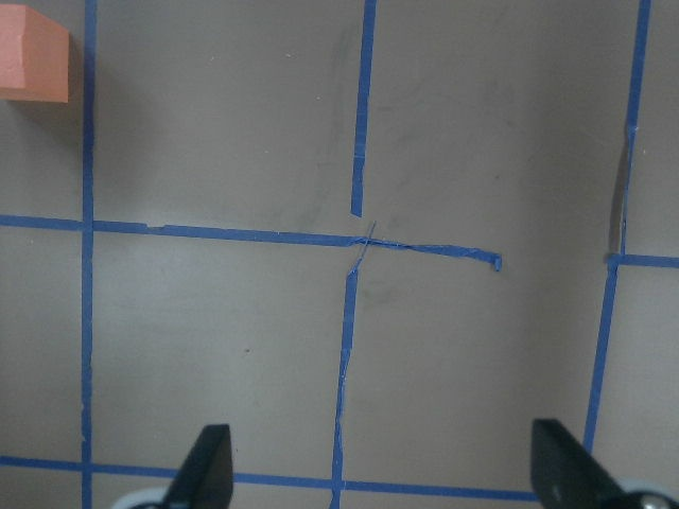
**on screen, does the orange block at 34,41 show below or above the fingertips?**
Above

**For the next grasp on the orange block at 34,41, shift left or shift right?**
Left

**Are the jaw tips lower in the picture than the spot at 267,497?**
No

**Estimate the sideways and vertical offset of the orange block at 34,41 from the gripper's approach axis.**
Left 25.6cm and up 20.2cm

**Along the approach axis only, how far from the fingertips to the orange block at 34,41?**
Approximately 24.4cm

